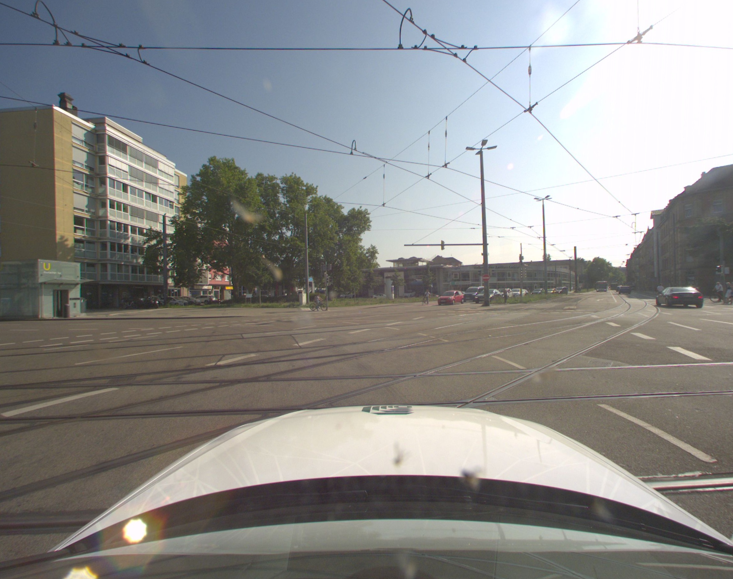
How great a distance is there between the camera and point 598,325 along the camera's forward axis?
447 inches

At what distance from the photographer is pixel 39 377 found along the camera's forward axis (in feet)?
20.5

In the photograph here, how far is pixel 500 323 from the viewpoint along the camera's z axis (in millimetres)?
12869

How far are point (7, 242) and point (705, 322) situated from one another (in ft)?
196

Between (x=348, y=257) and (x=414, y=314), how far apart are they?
33.3m

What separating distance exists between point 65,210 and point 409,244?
3978 cm

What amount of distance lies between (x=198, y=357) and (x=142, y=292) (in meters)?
49.4

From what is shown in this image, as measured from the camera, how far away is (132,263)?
44068mm

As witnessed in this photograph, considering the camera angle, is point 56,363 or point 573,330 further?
point 573,330

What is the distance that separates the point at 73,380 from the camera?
588 centimetres

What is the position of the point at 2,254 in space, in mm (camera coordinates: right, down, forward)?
(-41029, -3896, 37182)

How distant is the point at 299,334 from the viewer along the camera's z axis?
436 inches

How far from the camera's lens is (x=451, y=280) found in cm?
7419

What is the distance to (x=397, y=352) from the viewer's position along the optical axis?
24.2 feet

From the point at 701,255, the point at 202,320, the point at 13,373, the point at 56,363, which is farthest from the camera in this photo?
the point at 701,255

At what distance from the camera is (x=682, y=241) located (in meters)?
46.4

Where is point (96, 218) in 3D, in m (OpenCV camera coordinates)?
(-33.80, -8.84, 40.66)

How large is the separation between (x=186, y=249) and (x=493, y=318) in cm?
3919

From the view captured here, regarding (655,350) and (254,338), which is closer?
(655,350)

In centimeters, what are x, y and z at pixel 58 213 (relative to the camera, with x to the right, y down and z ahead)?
(-3455, -845, 3662)

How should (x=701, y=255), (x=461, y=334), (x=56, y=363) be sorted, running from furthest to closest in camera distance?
(x=701, y=255) → (x=461, y=334) → (x=56, y=363)

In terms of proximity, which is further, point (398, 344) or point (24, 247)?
point (24, 247)

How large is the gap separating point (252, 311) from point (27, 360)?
1843 cm
